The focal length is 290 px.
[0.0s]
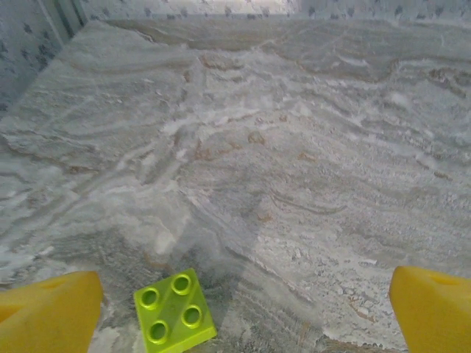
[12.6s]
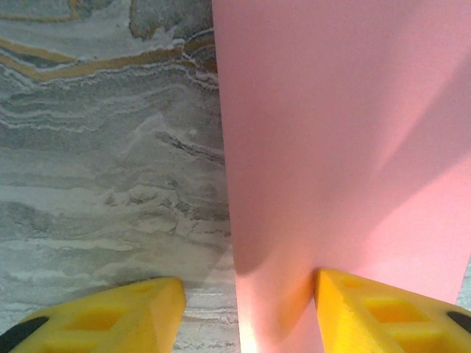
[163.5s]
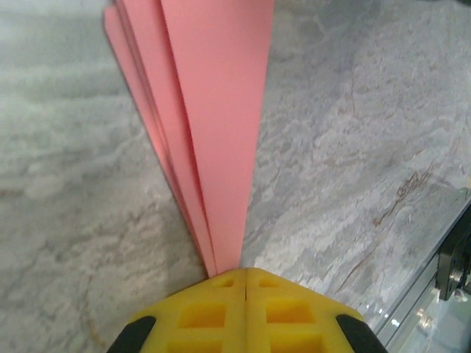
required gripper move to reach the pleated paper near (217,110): 1 cm to the left / 6 cm up / 0 cm forward
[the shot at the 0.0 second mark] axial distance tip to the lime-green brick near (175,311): 3 cm
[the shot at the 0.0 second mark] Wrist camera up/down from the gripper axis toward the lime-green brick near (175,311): down
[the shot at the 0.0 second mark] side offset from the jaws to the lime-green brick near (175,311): 3 cm to the left
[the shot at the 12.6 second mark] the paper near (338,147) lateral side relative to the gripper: right
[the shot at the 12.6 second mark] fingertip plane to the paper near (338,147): 1 cm
